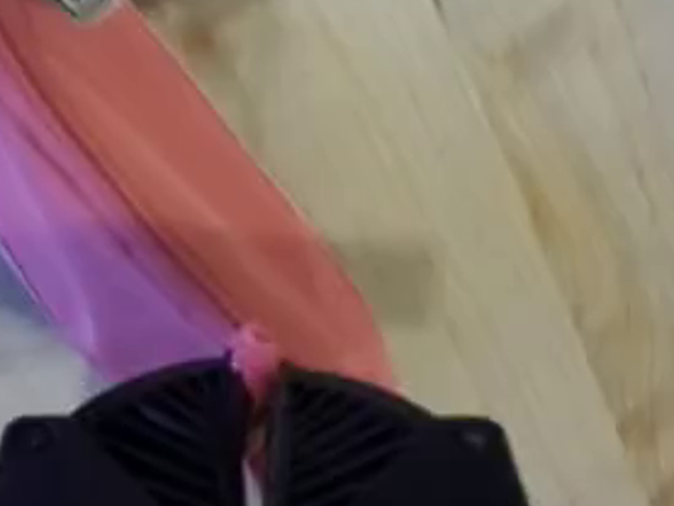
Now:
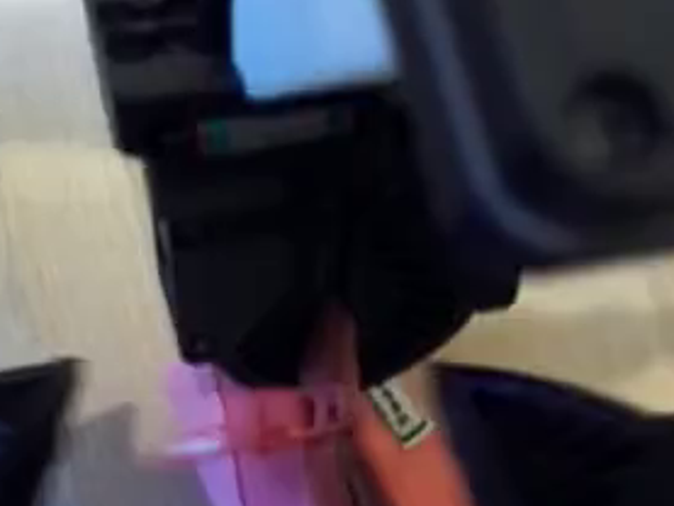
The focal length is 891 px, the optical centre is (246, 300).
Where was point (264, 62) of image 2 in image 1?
out of view
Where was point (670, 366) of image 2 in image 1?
out of view
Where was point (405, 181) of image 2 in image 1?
out of view
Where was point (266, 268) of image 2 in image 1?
out of view
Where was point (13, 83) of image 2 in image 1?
out of view
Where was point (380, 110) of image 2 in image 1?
out of view
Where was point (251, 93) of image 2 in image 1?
out of view
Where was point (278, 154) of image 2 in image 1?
out of view
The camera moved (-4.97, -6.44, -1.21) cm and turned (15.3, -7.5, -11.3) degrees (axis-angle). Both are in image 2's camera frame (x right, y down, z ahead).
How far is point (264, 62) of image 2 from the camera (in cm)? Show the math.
In image 1: out of view, so can't triangulate
Depth by eye ≈ 14.9 cm
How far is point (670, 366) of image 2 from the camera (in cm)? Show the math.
In image 1: out of view, so can't triangulate
Depth by eye ≈ 33.5 cm
